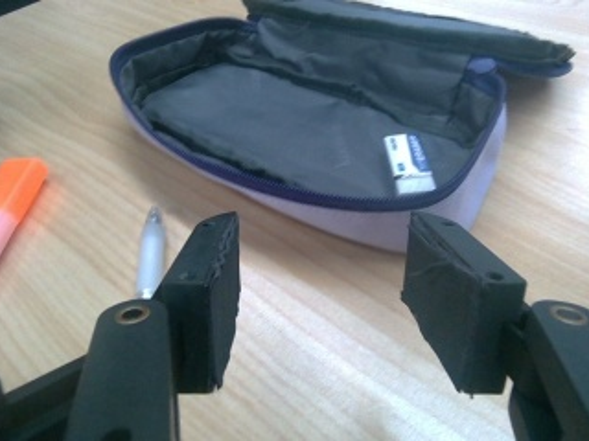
By my estimate, the spot at pixel [297, 68] is 276 mm from the camera.
Measured from the camera, the spot at pixel [464, 22] is 257 mm away.
From where the picture was taken, the spot at pixel [462, 186] is about 158 mm away.
The camera is separated from the spot at pixel [431, 397] by 142 mm.
The straight-line distance between the spot at pixel [462, 186] and the spot at pixel [431, 397] is 80 mm.
